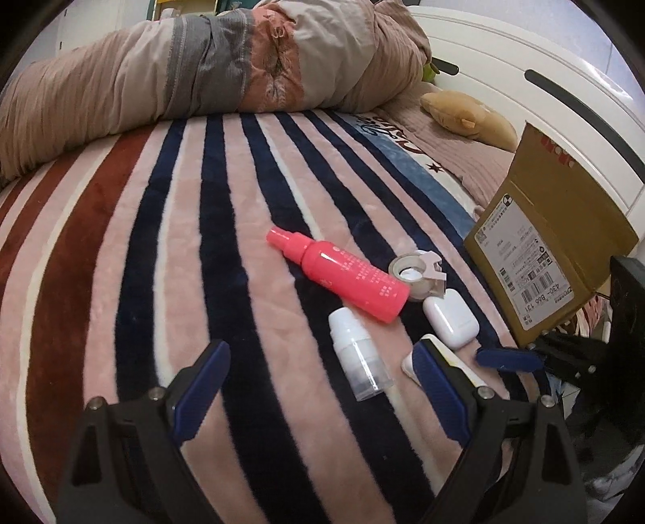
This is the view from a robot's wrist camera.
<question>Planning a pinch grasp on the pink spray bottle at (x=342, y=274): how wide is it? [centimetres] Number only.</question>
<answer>3.1</answer>
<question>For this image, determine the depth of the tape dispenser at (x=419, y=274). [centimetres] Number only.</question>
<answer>19.4</answer>
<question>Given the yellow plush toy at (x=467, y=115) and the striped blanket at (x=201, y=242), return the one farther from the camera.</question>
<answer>yellow plush toy</answer>
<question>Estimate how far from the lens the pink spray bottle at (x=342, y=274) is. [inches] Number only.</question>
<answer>6.8</answer>
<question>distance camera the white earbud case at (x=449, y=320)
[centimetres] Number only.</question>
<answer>17.6</answer>
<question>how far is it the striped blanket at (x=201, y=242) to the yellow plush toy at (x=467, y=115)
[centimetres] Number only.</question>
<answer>52.9</answer>
